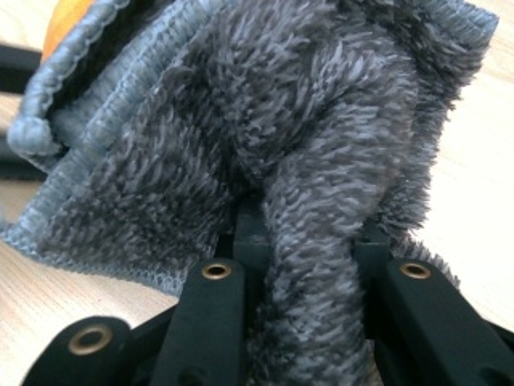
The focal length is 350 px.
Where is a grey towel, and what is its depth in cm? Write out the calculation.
Position in the image: (246, 121)
Endpoints: (11, 133), (425, 204)
Size in the image = sqrt((425 - 11)**2 + (204 - 133)**2) = 420 px
True size ~ 11.4 cm
Depth = focal length * true size / size in the image = 350 * 11.4 / 420 = 9.5 cm
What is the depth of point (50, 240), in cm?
8.5
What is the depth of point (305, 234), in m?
0.078
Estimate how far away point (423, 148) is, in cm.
10.3
